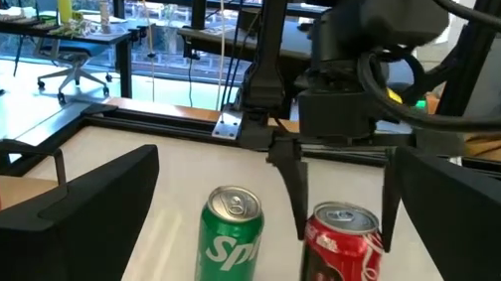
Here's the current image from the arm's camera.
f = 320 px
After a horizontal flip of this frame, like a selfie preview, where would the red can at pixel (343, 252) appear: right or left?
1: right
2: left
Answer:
2: left
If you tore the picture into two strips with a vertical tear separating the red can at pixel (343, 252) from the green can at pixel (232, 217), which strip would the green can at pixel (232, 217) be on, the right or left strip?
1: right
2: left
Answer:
2: left
